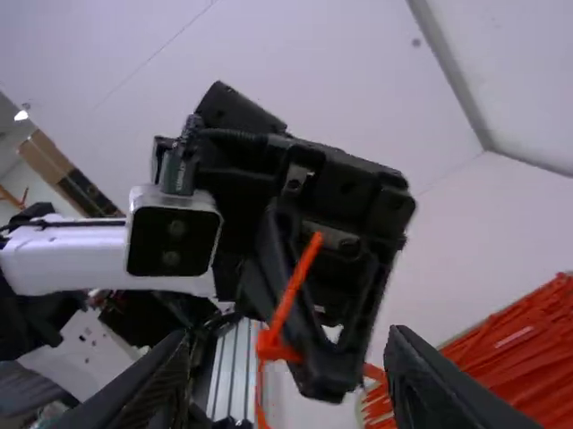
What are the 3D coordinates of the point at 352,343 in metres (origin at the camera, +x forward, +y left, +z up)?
(0.127, -0.023, -0.045)

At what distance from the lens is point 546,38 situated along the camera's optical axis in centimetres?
49.8

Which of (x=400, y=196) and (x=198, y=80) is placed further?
(x=198, y=80)

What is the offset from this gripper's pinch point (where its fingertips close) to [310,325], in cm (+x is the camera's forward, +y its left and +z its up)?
(3.1, -0.7, -0.4)

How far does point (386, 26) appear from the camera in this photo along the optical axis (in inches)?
28.19

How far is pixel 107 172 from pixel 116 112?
13.9 centimetres

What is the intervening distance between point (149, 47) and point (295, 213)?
696 mm

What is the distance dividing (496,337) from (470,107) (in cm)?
54.2

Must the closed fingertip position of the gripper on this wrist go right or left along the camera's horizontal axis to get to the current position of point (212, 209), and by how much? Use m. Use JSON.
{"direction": "left", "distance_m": 0.037}

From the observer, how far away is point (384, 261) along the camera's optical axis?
0.532ft

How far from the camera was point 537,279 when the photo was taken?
496mm

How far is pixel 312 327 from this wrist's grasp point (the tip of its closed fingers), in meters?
0.03

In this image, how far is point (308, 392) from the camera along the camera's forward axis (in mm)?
113

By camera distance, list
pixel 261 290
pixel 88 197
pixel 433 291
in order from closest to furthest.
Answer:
pixel 261 290 → pixel 433 291 → pixel 88 197

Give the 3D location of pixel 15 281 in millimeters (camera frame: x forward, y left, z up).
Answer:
(290, 227, -52)

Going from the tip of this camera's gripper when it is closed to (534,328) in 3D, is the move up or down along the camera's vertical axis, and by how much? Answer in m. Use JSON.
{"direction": "down", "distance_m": 0.104}

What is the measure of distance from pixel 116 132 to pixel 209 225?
0.70 meters

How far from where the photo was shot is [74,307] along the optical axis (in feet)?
1.19

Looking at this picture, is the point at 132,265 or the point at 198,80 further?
the point at 198,80

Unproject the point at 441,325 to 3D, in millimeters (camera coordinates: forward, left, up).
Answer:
(536, -236, -165)

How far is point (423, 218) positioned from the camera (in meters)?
0.78

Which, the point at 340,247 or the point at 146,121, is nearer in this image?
the point at 340,247

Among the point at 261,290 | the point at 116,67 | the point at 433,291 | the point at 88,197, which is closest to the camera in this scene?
the point at 261,290

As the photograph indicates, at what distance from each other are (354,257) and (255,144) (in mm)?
100

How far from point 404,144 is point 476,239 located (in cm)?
28.7

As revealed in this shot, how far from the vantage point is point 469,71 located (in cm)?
72.3

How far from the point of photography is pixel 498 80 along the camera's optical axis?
0.66 meters
